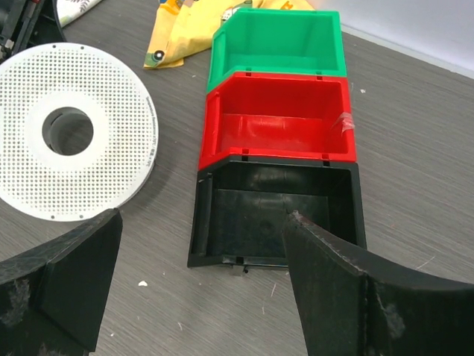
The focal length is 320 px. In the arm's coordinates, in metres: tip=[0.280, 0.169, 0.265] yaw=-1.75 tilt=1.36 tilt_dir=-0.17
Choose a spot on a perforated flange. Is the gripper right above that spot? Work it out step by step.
Perforated flange: pixel (65, 79)
Spot straight below the gripper: (210, 298)
Gap right in the picture ≈ -0.148 m
Gap up in the picture ≈ 0.197 m
Picture right, in the arm's axes = (cos(yaw), sin(yaw)) = (cos(-1.75), sin(-1.75)) = (-0.178, -0.984)
Picture up, in the arm's axes = (-sin(yaw), cos(yaw)) = (0.984, -0.178)
Move = gap right × picture right + gap up × picture up = -0.148 × (-0.178, -0.984) + 0.197 × (0.984, -0.178) = (0.220, 0.111) m
Target = tip + move = (0.280, 0.169) + (0.220, 0.111) = (0.500, 0.280) m
Length of the move = √(0.220² + 0.111²) = 0.246 m
Lined up (within 0.02 m)? 0.246 ≥ 0.02, so no
